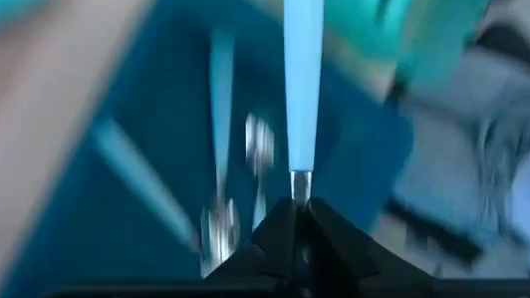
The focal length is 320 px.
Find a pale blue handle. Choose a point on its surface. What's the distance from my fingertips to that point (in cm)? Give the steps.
Where the fingertips would meet: pixel (300, 211), depth ≈ 11.0 cm
Pale blue handle: pixel (222, 42), depth ≈ 21.3 cm
Ahead = object depth - fingertip depth = 21.3 - 11.0 = 10.3 cm
Right of the fingertips ≈ -4.2 cm
Down from the fingertips ≈ -9.4 cm
Total distance = √(ahead² + right² + down²) = √(10.3² + (-4.2)² + (-9.4)²) = 14.6 cm
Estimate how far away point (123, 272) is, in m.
0.22
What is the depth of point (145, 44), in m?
0.19
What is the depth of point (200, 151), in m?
0.23
